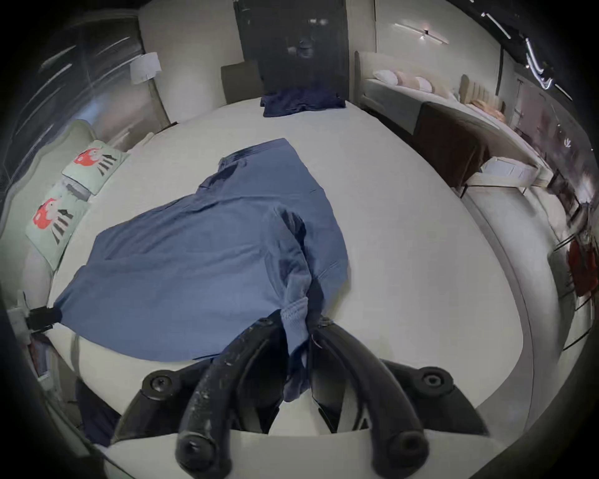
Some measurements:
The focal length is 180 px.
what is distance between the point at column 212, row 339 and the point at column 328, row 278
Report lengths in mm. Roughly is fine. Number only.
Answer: 140
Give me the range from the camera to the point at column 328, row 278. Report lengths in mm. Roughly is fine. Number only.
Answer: 184
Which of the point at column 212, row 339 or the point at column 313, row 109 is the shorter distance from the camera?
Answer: point at column 212, row 339
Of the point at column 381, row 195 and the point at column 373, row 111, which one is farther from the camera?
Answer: point at column 373, row 111
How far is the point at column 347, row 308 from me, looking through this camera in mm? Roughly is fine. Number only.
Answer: 179
